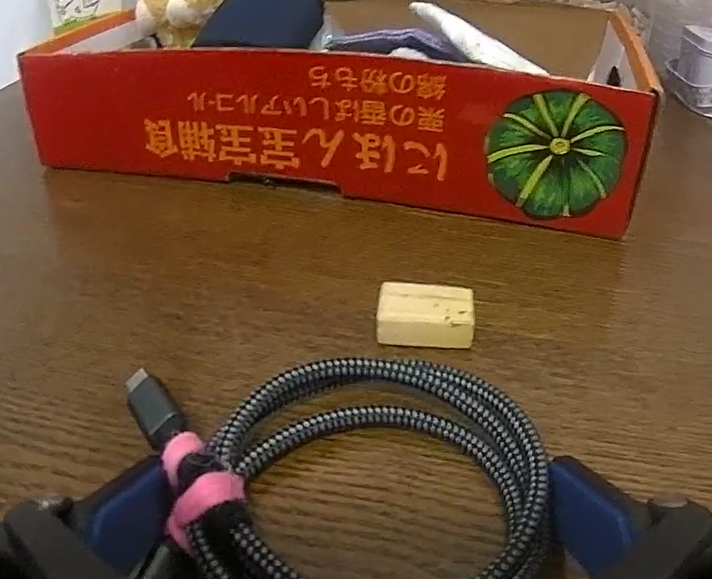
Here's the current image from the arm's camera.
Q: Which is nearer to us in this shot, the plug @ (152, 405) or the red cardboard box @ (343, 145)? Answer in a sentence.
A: Out of the plug @ (152, 405) and the red cardboard box @ (343, 145), closest to the camera is the plug.
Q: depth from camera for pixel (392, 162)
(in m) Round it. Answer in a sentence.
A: Seen from the camera, pixel (392, 162) lies at a depth of 0.27 metres.
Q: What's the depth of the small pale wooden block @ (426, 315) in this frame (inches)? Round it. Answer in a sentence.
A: The small pale wooden block @ (426, 315) is at a depth of 8 inches.
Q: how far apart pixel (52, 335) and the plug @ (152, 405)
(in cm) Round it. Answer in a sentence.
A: The distance of pixel (52, 335) from the plug @ (152, 405) is about 9 centimetres.
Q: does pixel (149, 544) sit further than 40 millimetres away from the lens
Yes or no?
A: Yes
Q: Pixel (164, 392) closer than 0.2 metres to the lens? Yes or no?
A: Yes
